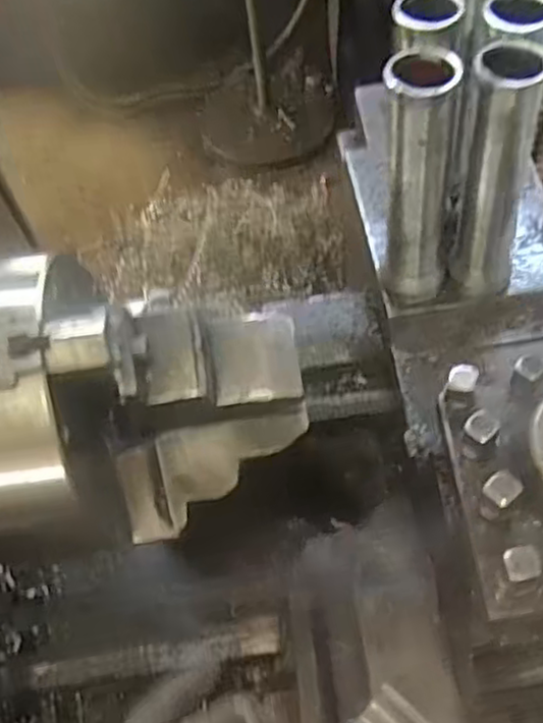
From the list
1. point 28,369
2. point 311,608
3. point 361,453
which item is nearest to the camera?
point 28,369

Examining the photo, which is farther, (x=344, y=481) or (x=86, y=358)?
(x=344, y=481)

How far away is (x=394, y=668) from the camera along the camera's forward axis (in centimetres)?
50.0

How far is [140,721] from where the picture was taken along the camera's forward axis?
0.331 meters

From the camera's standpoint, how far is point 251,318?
49.3cm

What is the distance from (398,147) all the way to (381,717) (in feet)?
1.346

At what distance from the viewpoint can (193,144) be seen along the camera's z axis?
222.5 centimetres

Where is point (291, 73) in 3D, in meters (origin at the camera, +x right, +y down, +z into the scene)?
(0.080, -0.807, 2.276)

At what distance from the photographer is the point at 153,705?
33.6 centimetres

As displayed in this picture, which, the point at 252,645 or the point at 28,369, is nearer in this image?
the point at 28,369

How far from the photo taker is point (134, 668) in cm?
54.6

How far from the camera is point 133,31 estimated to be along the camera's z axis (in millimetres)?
2405

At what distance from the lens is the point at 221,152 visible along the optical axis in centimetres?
219.4

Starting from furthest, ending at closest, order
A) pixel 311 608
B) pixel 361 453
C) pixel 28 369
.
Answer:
1. pixel 361 453
2. pixel 311 608
3. pixel 28 369

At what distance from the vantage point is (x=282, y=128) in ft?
7.181

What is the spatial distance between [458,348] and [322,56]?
1.844 metres

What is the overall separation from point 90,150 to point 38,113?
0.251 m

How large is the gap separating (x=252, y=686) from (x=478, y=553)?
316 mm

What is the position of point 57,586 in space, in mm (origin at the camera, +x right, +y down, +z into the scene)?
(-206, 222, 684)

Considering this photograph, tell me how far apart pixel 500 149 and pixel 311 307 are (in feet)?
0.796

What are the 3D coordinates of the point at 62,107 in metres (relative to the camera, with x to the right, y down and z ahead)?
(-0.590, -0.707, 2.360)

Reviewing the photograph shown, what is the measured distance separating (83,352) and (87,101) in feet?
6.965

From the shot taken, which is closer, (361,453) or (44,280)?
(44,280)
